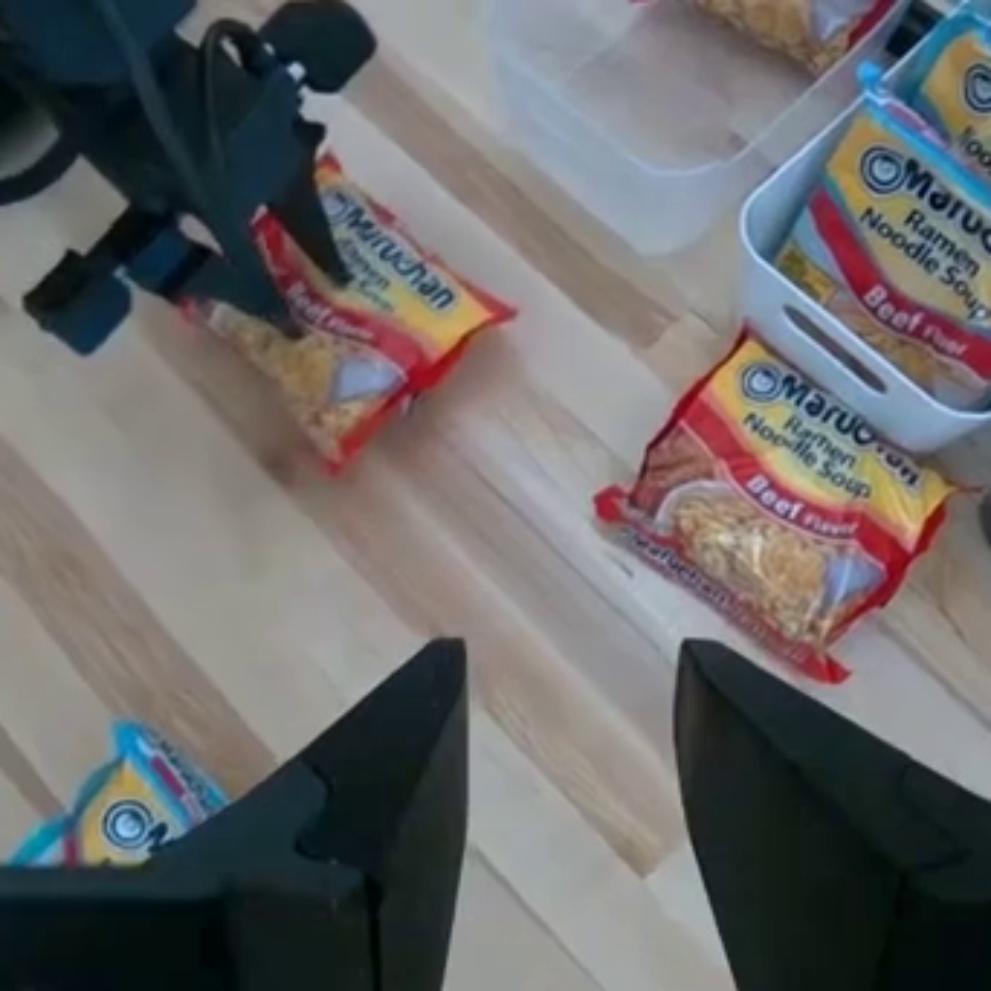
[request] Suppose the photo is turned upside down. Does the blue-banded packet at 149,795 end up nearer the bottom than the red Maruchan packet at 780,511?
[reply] no
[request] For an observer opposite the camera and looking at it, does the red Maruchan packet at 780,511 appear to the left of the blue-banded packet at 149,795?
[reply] yes
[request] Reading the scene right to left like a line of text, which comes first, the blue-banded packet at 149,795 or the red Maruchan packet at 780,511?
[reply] the red Maruchan packet
